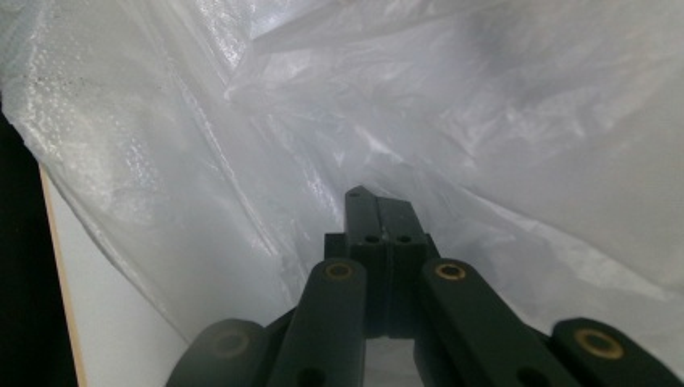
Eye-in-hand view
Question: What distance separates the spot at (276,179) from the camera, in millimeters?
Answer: 147 mm

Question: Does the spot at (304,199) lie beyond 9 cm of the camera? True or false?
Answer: true

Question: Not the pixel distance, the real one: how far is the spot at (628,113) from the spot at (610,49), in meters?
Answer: 0.025 m

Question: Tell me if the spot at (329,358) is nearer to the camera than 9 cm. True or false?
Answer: true

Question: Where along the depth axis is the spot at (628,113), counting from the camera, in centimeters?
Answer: 12.4 cm

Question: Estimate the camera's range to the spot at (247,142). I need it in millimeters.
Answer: 151 mm

